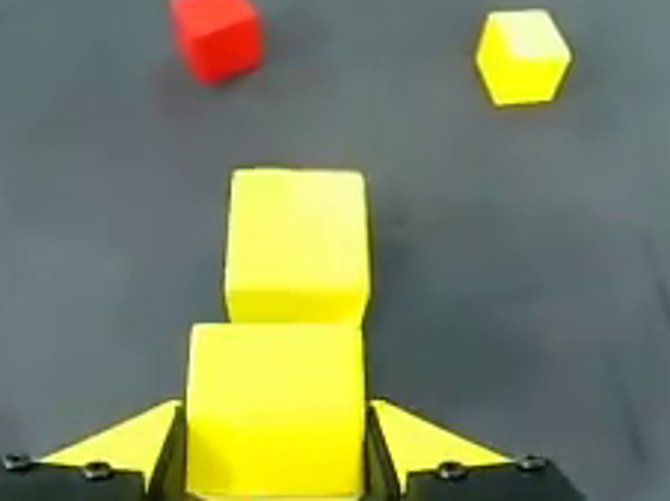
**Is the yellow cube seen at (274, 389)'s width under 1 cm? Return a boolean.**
False

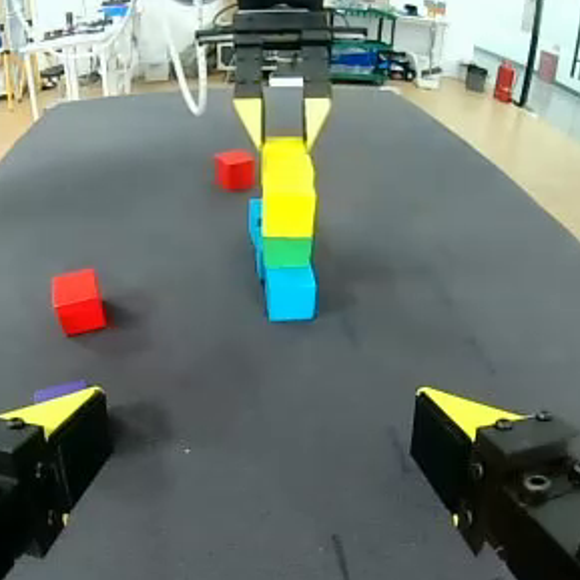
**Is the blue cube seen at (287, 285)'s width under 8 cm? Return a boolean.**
True

